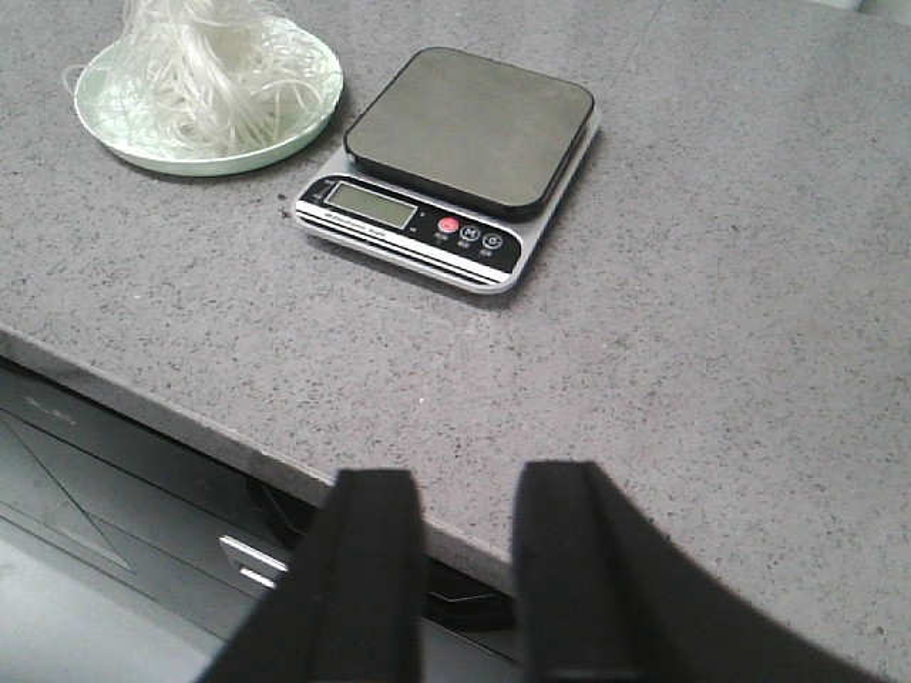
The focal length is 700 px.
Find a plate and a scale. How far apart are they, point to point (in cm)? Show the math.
Plate: at (108, 128), depth ≈ 47.1 cm
Scale: at (444, 184), depth ≈ 42.6 cm
Gap across the image ≈ 22.8 cm
Depth gap = 47.1 - 42.6 = 4.5 cm
Distance = √(gap across the image² + depth gap²) = √(22.8² + 4.5²) = 23.2 cm
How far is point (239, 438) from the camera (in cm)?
35.0
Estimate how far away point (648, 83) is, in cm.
57.0
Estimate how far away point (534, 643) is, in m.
0.074
